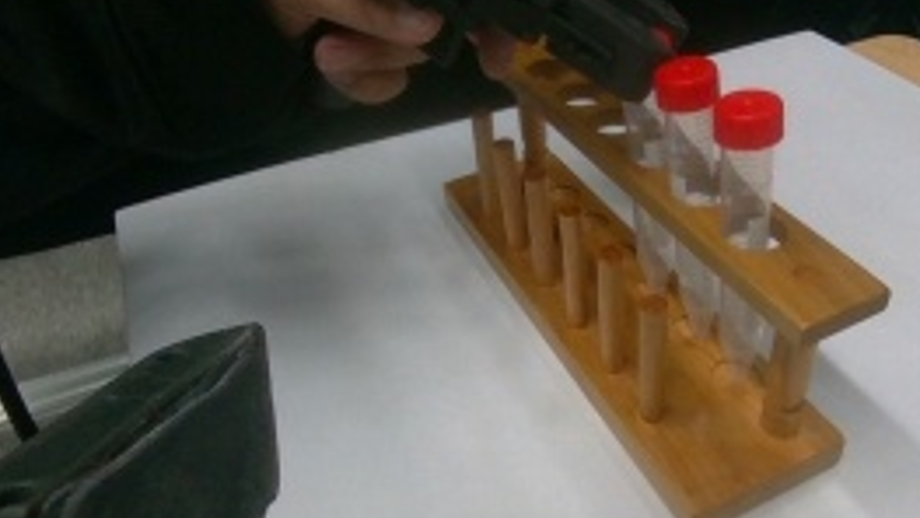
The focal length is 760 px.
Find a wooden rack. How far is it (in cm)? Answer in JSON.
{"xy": [722, 432], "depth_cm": 28.2}
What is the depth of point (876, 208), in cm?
41.0
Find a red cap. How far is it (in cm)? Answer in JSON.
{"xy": [750, 110], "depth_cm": 22.2}
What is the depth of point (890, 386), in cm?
31.5
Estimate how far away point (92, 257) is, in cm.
149.2
